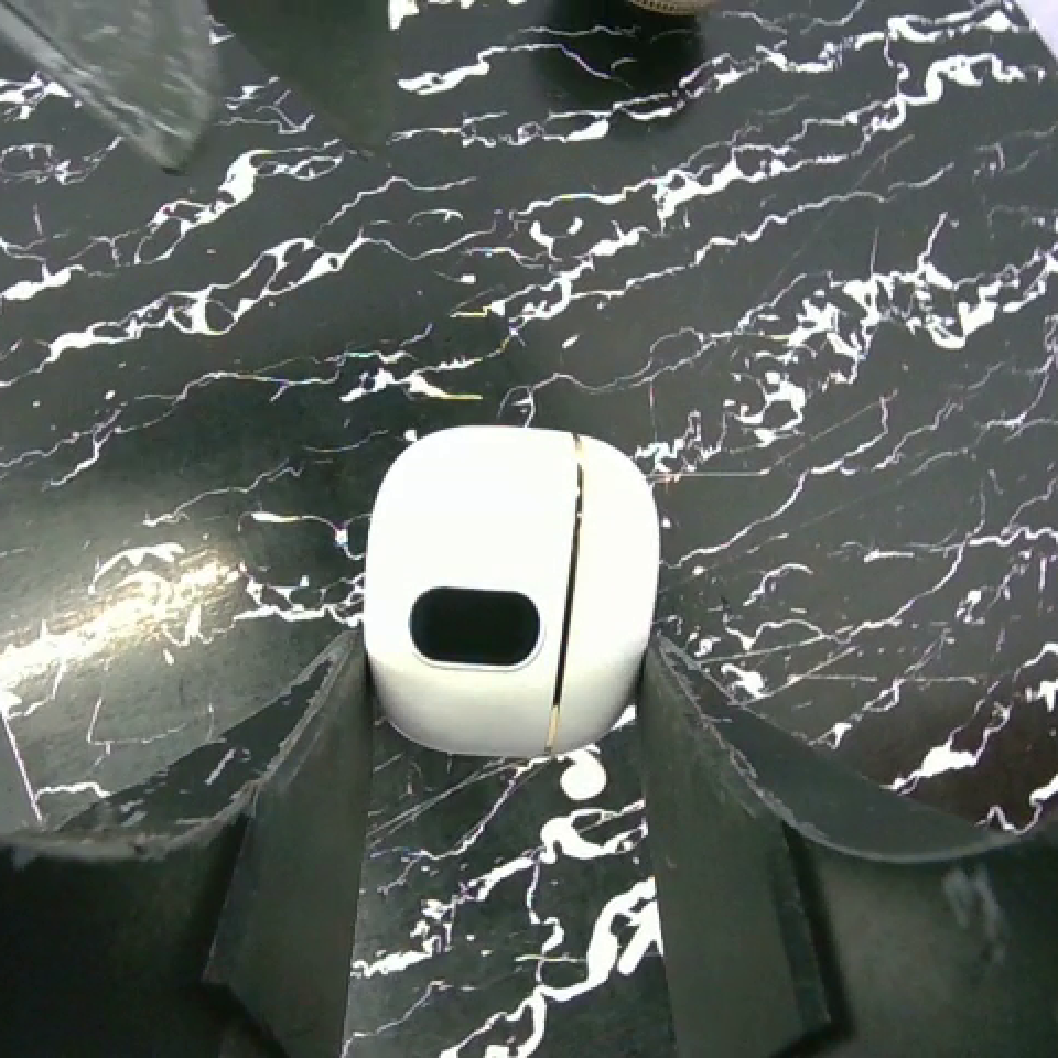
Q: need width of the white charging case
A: I'd put it at 43 mm.
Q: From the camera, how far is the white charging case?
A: It's about 123 mm away.
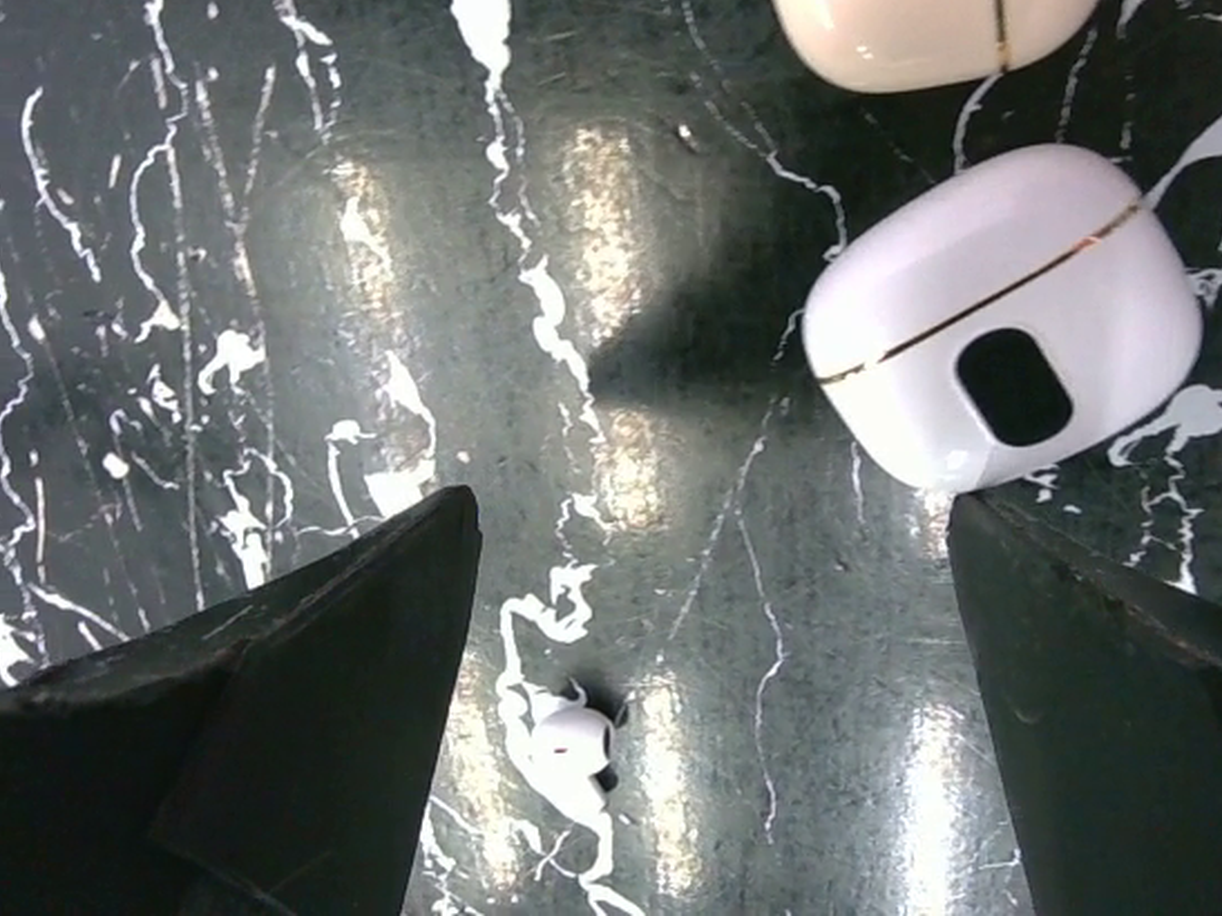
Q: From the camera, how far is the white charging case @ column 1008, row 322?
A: It's about 123 mm away.
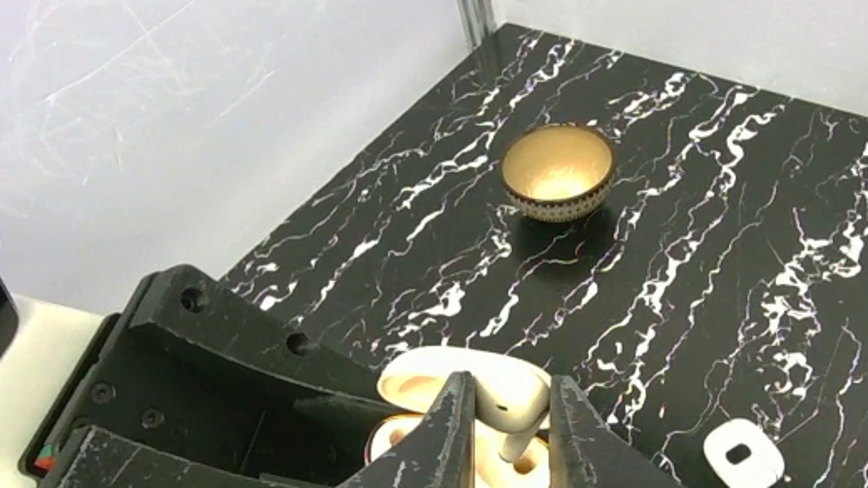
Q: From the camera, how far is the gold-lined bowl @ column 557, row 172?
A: It's about 643 mm away.
